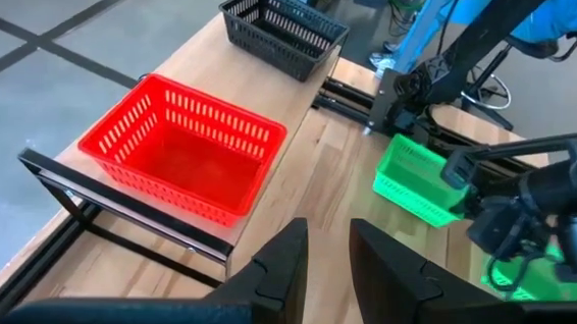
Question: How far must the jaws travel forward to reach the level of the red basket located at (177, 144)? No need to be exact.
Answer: 11 inches

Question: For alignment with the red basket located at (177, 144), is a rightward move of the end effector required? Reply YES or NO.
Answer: NO

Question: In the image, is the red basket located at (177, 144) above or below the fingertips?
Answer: above

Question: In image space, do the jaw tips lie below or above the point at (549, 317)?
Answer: above

